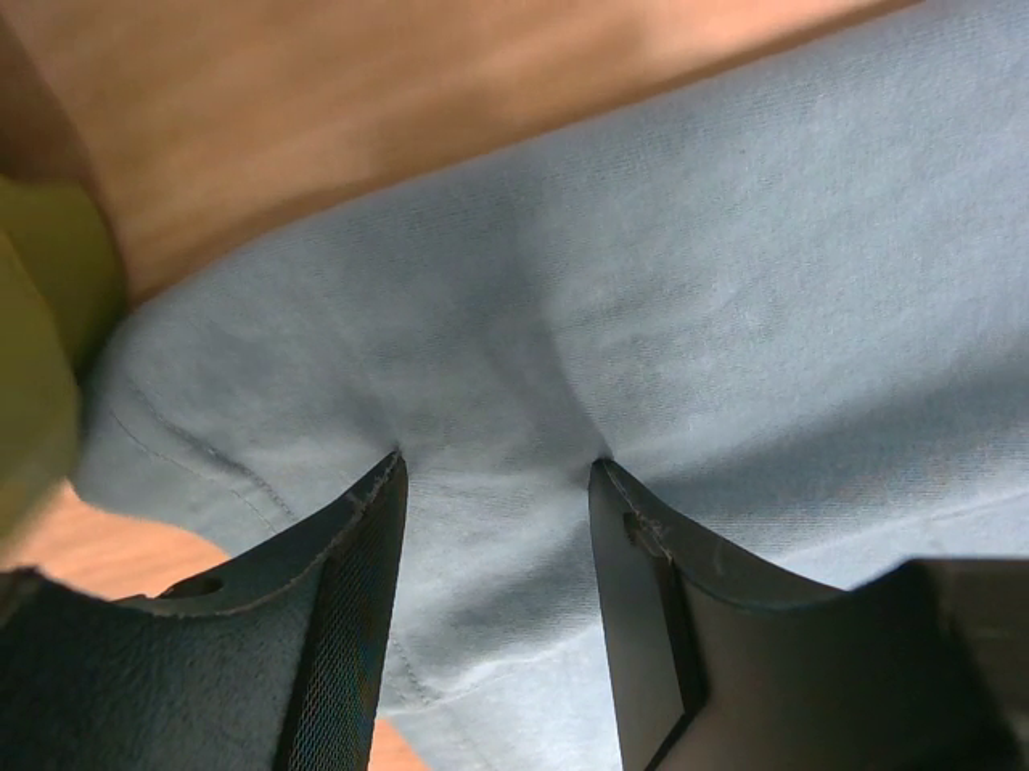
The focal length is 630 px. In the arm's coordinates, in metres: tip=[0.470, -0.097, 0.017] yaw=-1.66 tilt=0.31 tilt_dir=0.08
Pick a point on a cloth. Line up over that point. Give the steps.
Cloth: pixel (745, 285)
Where the gripper would land: (501, 466)
Gap right in the image: about 0.047 m
Gap up in the image: about 0.047 m
Image right, in the arm's axes = (cos(yaw), sin(yaw)) = (cos(-1.66), sin(-1.66)) = (-0.089, -0.996)
Image up, in the arm's axes = (-sin(yaw), cos(yaw)) = (0.996, -0.089)
Move = gap right * image right + gap up * image up = 0.047 * (-0.089, -0.996) + 0.047 * (0.996, -0.089) = (0.043, -0.051) m
Target = tip + move = (0.470, -0.097) + (0.043, -0.051) = (0.513, -0.148) m
Distance to move = sqrt(0.043^2 + (-0.051)^2) = 0.067 m
Lined up already (within 0.02 m)? 0.067 >= 0.02, so no
